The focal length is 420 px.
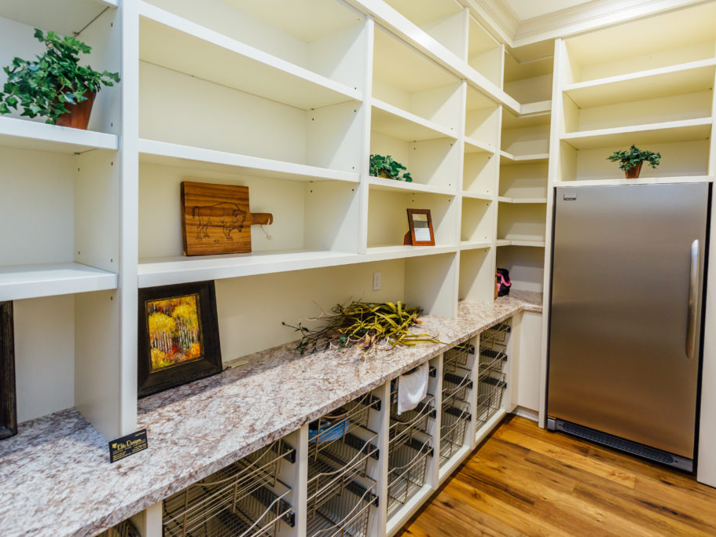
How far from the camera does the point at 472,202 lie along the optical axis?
2852 millimetres

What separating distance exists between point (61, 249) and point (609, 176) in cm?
316

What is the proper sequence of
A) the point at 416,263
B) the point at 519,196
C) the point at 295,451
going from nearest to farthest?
the point at 295,451 < the point at 416,263 < the point at 519,196

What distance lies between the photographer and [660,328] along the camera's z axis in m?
2.32

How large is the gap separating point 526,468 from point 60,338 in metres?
2.35

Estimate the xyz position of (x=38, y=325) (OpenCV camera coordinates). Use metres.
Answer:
(-0.90, 0.16, 1.17)

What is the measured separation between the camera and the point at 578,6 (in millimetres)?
2433

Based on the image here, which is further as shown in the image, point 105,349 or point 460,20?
point 460,20

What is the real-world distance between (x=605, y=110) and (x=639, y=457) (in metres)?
2.26

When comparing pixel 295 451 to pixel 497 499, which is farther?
pixel 497 499

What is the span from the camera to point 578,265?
8.38 feet

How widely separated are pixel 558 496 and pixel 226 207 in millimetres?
2143

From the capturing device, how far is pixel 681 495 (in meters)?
2.16

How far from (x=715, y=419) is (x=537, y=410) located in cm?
95

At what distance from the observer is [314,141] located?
1849 mm

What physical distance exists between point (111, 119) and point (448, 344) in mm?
1570

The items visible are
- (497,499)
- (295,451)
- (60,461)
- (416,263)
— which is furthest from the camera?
(416,263)

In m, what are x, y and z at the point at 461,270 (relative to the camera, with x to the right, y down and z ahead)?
(0.75, 0.01, 3.00)

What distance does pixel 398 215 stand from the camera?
2.59 metres

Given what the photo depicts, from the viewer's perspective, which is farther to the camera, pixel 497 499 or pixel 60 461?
pixel 497 499

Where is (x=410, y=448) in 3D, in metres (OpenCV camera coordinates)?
(0.26, 0.90, 2.09)

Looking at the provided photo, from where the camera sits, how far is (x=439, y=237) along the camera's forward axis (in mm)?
2423

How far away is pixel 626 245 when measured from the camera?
2387mm
